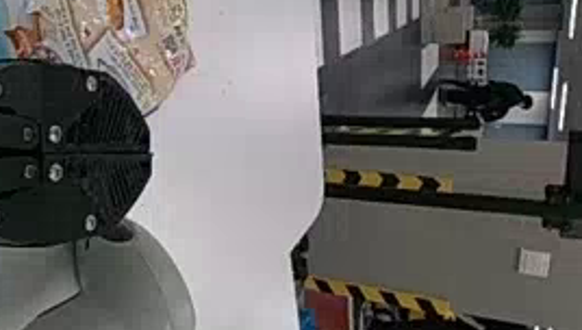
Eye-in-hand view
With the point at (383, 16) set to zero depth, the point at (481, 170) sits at -1.70 metres.
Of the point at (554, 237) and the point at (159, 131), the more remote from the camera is the point at (554, 237).
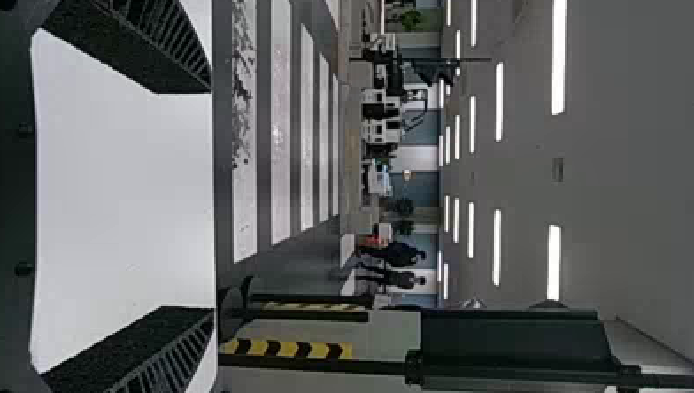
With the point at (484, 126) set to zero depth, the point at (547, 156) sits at -3.24 metres.
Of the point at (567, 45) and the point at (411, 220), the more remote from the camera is the point at (411, 220).
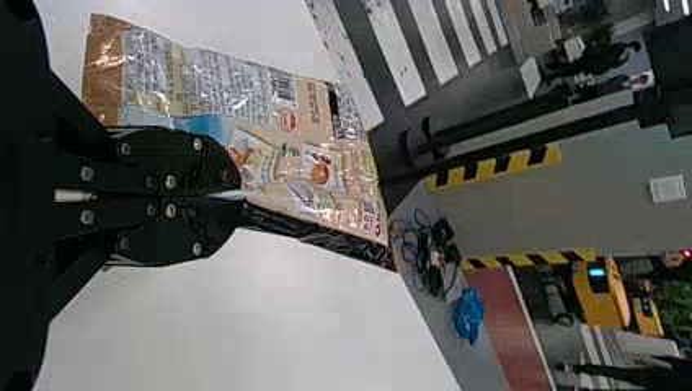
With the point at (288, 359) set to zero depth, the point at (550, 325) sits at 3.65 metres.
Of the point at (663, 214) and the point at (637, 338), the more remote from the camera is the point at (637, 338).
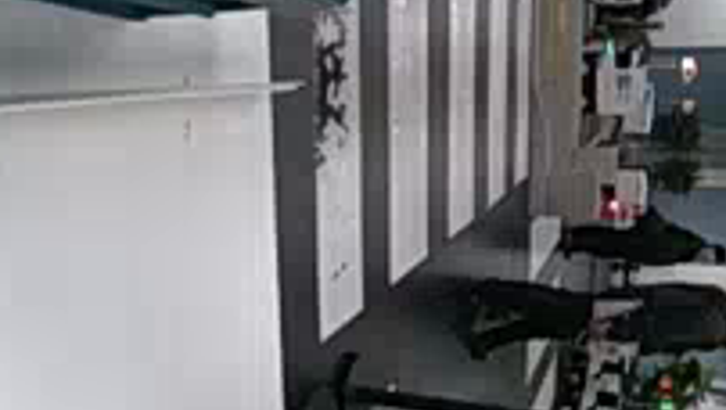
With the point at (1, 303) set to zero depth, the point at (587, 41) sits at 8.59 metres.
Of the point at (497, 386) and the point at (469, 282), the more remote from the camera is the point at (497, 386).
